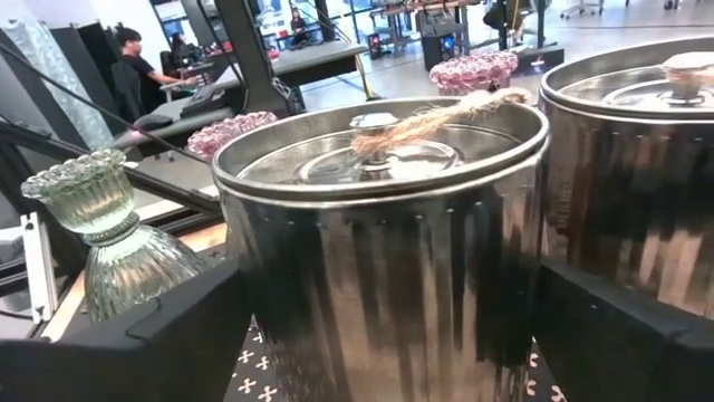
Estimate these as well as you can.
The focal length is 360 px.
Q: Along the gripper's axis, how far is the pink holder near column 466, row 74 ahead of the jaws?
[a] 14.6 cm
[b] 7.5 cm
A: [b] 7.5 cm
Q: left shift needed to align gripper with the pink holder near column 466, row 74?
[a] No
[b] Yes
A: [a] No
